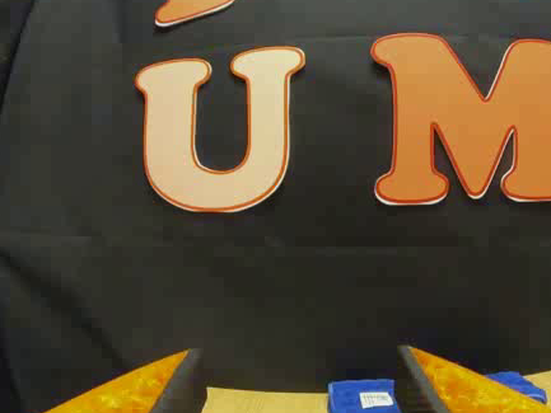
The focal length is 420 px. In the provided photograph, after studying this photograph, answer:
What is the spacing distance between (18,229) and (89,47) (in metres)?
0.429

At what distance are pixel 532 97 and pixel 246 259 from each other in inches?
22.64

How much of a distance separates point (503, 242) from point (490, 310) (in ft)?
0.446

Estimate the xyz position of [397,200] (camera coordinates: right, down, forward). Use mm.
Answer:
(193, -10, 623)

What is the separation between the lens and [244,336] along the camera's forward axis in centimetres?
67.9

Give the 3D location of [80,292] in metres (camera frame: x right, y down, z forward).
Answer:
(-0.368, 0.189, 0.694)

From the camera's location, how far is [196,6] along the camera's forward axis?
2.198ft

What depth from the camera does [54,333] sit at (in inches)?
27.08

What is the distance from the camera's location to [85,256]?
0.692 m

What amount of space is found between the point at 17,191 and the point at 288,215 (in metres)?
0.532

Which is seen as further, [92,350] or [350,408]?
[92,350]

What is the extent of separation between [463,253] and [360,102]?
0.330m

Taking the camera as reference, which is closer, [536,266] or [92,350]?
[536,266]

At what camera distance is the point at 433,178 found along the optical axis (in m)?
0.608

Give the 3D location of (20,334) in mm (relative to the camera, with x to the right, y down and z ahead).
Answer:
(-515, 301, 670)

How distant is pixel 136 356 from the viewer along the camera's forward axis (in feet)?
2.289

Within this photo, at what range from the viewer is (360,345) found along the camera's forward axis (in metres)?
0.654

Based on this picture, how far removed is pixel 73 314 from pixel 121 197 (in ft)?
0.923

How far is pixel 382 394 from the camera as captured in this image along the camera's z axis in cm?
59.3

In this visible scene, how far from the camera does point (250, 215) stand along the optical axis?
66.7cm
